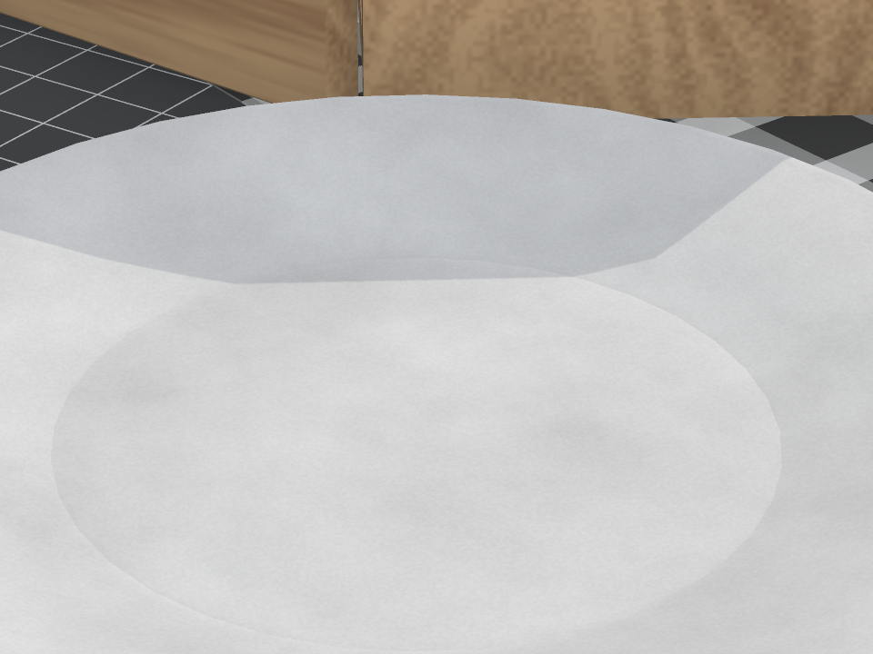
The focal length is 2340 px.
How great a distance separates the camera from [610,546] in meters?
0.454

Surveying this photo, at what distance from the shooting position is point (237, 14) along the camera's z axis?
632mm

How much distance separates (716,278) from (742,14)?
111 millimetres

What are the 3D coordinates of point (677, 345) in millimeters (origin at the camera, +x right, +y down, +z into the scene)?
(54, 4, 522)

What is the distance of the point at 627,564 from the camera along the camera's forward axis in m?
0.449

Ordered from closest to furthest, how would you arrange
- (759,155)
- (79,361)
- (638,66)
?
(79,361) < (759,155) < (638,66)

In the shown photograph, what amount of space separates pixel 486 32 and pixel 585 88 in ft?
0.104

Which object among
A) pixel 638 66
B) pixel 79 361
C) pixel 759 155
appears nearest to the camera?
pixel 79 361

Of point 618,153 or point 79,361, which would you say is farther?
point 618,153

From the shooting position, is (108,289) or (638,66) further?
(638,66)

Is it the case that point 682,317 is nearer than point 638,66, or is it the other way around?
point 682,317

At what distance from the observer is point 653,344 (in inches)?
20.55

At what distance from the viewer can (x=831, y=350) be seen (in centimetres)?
51.0

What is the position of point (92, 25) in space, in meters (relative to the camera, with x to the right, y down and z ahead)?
(-0.098, -0.086, 0.670)

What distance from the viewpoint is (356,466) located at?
0.478 metres

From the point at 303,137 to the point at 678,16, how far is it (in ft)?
0.363

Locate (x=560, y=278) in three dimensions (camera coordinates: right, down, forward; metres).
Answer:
(0.029, -0.011, 0.549)

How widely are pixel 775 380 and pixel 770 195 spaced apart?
0.215 feet

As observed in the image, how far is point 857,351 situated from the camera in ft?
1.662

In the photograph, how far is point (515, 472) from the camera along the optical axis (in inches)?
18.77

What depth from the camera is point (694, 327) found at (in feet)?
1.735

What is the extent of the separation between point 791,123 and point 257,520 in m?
0.236
